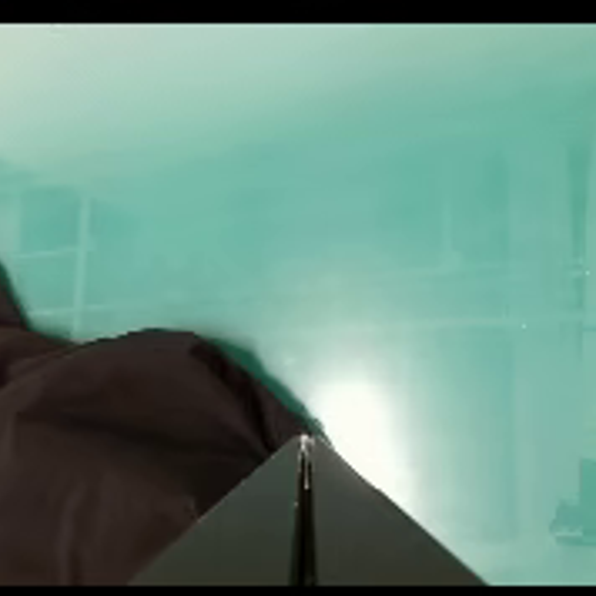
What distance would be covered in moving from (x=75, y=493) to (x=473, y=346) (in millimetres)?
248

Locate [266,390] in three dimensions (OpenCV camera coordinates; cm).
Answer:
(-1.9, 5.5, 45.1)

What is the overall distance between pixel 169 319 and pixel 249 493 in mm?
375

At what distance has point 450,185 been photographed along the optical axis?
0.448 meters

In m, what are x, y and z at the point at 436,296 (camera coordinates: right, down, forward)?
(0.078, -0.001, 0.438)

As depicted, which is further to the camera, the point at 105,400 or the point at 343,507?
the point at 105,400

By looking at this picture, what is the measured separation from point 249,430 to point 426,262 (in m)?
0.140

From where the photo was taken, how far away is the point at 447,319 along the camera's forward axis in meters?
0.434

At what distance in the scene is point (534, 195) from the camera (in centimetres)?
43.0

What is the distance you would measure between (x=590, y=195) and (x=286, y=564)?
1.149ft

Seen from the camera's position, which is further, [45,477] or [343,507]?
[45,477]

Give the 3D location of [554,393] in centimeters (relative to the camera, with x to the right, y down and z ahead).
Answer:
(13.4, 5.0, 40.6)

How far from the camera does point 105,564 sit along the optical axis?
0.433m

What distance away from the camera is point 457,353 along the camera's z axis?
0.428 metres

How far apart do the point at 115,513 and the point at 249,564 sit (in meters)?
0.357

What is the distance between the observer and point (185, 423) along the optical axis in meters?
0.451

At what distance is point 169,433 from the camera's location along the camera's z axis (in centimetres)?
45.1

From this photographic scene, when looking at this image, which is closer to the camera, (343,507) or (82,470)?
(343,507)

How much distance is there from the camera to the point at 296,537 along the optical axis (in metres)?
0.134

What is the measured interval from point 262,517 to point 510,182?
1.155 ft

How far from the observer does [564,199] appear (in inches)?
16.69
